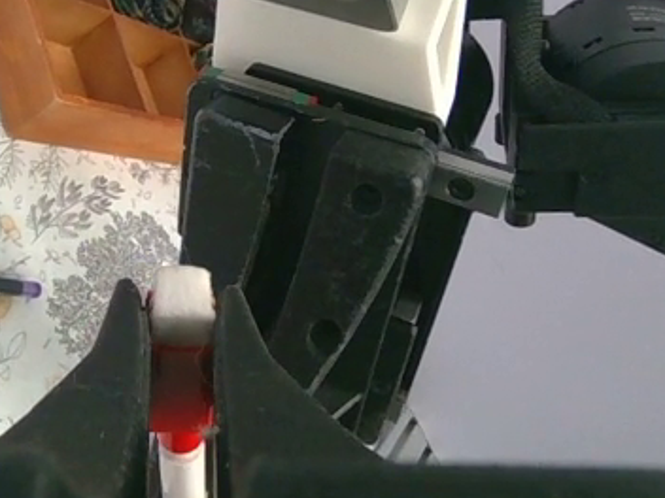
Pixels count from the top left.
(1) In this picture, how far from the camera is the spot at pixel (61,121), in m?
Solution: Somewhere near 0.489 metres.
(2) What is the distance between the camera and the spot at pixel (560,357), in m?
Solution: The spot at pixel (560,357) sits about 0.757 metres away.
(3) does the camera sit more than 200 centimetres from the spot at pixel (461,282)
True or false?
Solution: False.
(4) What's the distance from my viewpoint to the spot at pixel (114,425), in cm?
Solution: Maybe 8.3 centimetres.
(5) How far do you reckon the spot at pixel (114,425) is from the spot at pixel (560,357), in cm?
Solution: 71.2 centimetres
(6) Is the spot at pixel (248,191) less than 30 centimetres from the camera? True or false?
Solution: True.
